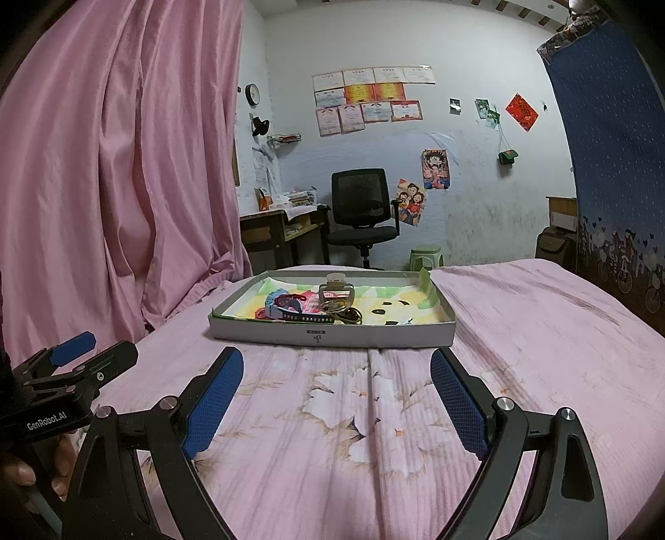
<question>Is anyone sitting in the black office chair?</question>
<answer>No, it's empty.</answer>
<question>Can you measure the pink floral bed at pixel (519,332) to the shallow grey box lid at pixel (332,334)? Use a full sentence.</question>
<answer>The actual distance between the pink floral bed at pixel (519,332) and the shallow grey box lid at pixel (332,334) is close to 26.1cm.</answer>
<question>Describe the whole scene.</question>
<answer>A hand-held gripper with blue pads faces a bed covered in a pink floral sheet, with a shallow grey tray of small items on it. Behind the bed are a desk, a black office chair and a pale wall with certificates and colourful pictures on it. A pink curtain hangs on the left and a dark blue patterned curtain on the right.</answer>
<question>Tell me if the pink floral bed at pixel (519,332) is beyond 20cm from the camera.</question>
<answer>Yes</answer>
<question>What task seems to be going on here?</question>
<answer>Probably picking up or sorting small items in a tray with a hand-held gripper.</answer>
